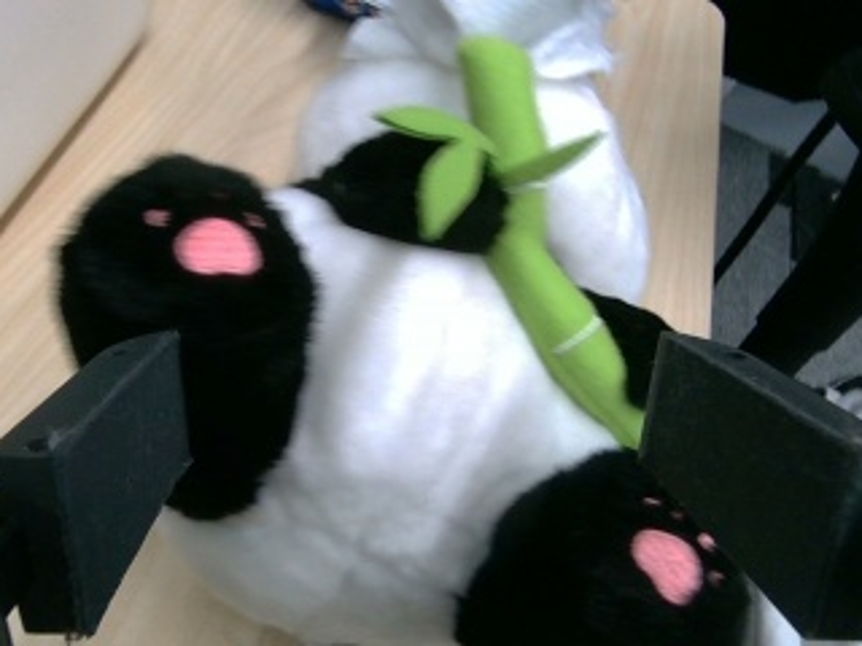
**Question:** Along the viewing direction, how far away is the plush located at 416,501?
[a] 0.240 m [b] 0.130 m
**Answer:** [b] 0.130 m

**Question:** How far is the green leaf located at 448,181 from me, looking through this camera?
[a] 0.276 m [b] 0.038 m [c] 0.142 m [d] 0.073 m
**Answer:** [c] 0.142 m

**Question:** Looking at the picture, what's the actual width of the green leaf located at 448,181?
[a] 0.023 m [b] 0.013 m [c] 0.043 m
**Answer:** [b] 0.013 m

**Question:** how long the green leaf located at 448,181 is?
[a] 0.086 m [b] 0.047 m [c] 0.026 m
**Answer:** [c] 0.026 m

